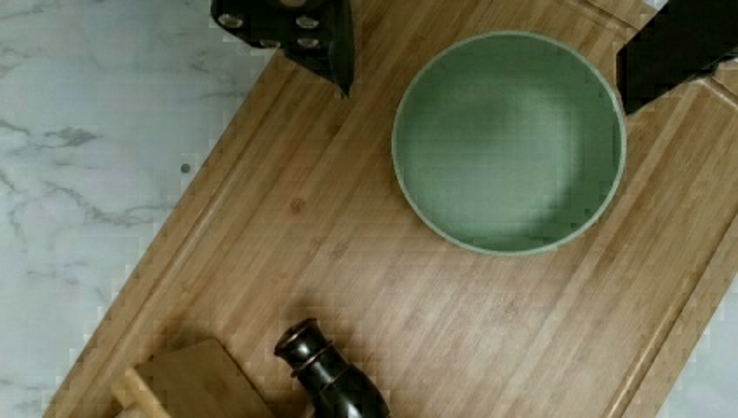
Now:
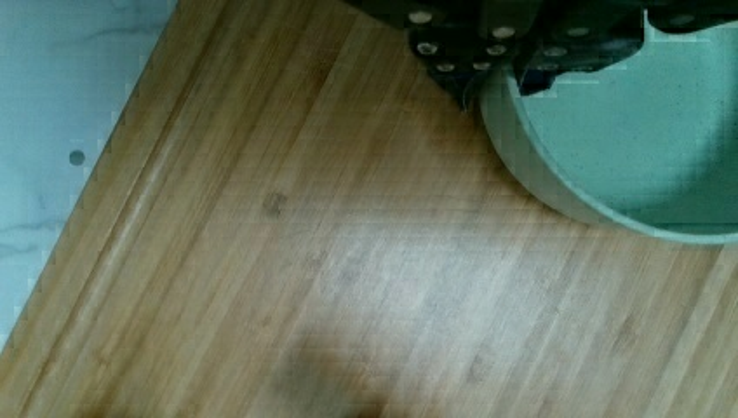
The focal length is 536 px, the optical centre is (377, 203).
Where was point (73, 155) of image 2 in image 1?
[184, 167]
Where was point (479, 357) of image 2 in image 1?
[413, 315]
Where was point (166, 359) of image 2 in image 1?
[222, 292]
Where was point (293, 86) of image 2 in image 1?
[316, 136]
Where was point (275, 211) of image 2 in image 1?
[298, 209]
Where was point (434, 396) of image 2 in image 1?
[383, 334]
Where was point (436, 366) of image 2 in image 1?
[385, 316]
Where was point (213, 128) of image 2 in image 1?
[267, 156]
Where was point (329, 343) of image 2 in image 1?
[321, 294]
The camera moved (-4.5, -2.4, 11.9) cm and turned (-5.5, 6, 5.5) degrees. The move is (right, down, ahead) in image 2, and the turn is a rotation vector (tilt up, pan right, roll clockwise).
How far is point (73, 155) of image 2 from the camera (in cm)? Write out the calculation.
In image 1: (184, 167)
Lens distortion: small
With the camera's turn undone = (184, 167) rotated by (5.5, -6, -5.5) degrees = (110, 135)
Parallax in x = 110 - 73 = 37 px
Pixels from centre = 110 - 377 = -267 px
Depth = (focal length × move right - pixels from centre × move ahead) / parallax = (536 × (-4.5) - (-267) × 11.9) / 37 = (-2412 - (-3177.3)) / 37 = 765.3 / 37 = 20.7 cm
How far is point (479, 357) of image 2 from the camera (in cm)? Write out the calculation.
In image 1: (413, 315)
Lens distortion: small
With the camera's turn undone = (413, 315) rotated by (5.5, -6, -5.5) degrees = (365, 261)
Parallax in x = 365 - 479 = -114 px
Pixels from centre = 365 - 377 = -12 px
Depth = (focal length × move right - pixels from centre × move ahead) / parallax = (536 × (-4.5) - (-12) × 11.9) / (-114) = (-2412 - (-142.8)) / (-114) = -2269.2 / (-114) = 19.9 cm
